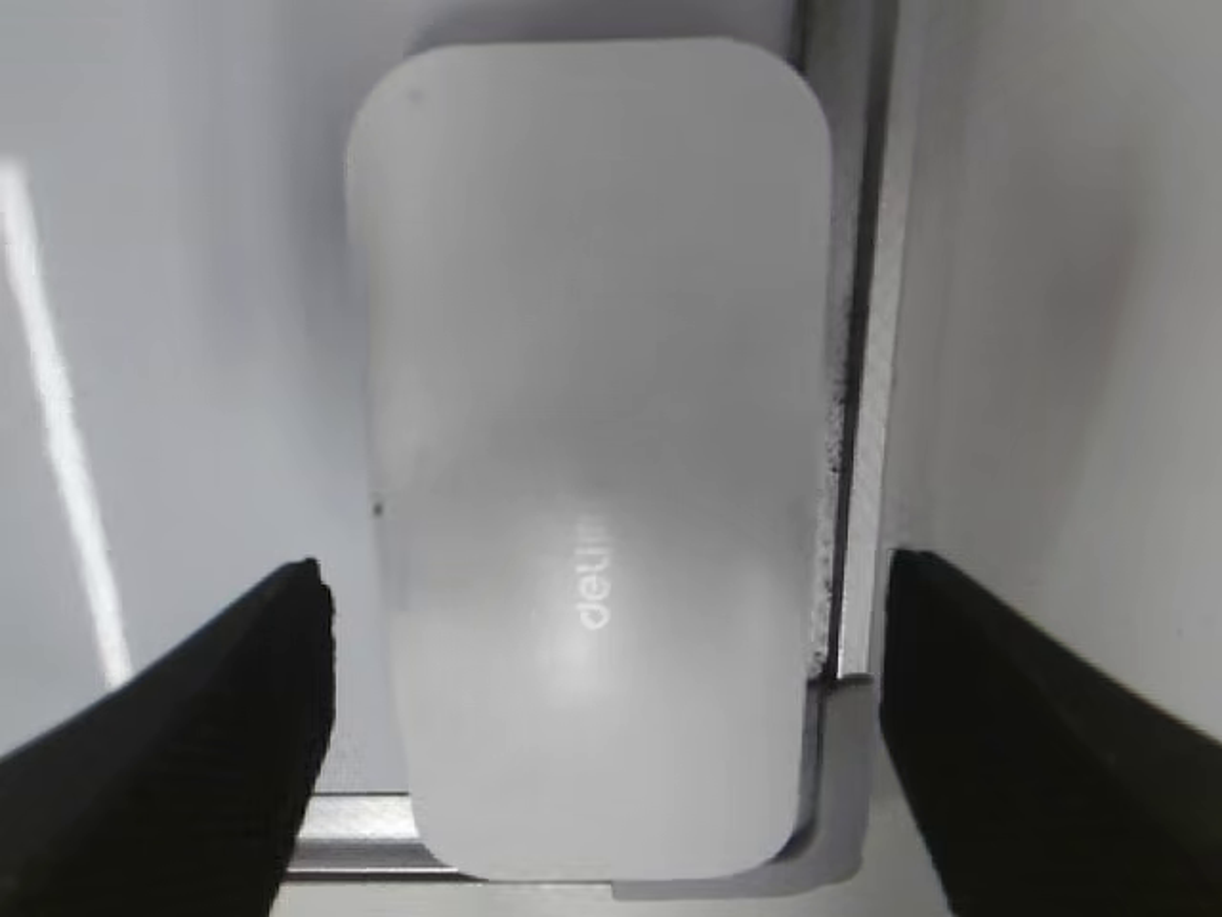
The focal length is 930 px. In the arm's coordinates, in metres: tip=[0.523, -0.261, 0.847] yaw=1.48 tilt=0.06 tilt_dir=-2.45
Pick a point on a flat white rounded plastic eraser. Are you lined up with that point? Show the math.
Flat white rounded plastic eraser: at (592, 461)
Going straight down, the gripper lands at: (608, 553)
Gap right in the image ~ -0.002 m
Gap up in the image ~ 0.014 m
Image right, in the arm's axes = (cos(yaw), sin(yaw)) = (cos(1.48), sin(1.48)) = (0.091, 0.996)
Image up, in the arm's axes = (-sin(yaw), cos(yaw)) = (-0.996, 0.091)
Move = gap right * image right + gap up * image up = -0.002 * (0.091, 0.996) + 0.014 * (-0.996, 0.091) = (-0.014, -0.001) m
Target = tip + move = (0.523, -0.261) + (-0.014, -0.001) = (0.509, -0.262) m
Length of the move = sqrt((-0.014)**2 + (-0.001)**2) = 0.014 m
Lined up (within 0.02 m)? 0.014 < 0.02, so yes
